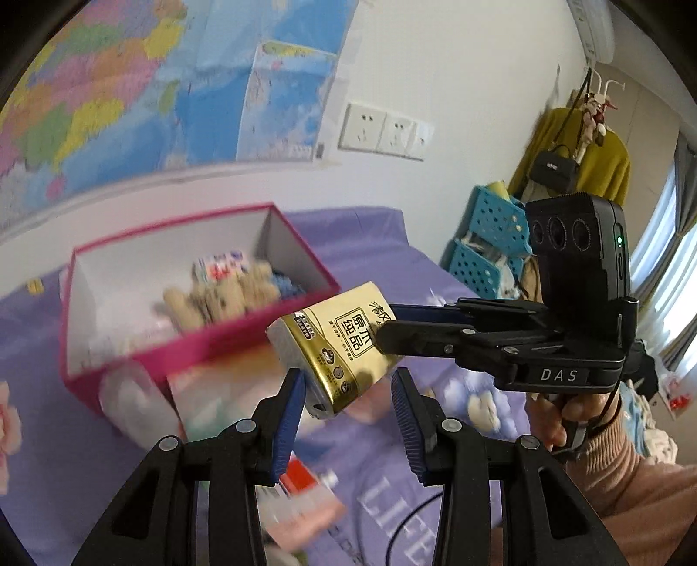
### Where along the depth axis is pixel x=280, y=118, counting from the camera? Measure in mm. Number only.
303

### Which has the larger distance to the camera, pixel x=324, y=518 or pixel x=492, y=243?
pixel x=492, y=243

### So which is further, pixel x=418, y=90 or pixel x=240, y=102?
pixel x=418, y=90

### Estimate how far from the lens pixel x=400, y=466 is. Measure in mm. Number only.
242

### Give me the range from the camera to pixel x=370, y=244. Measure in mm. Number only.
546

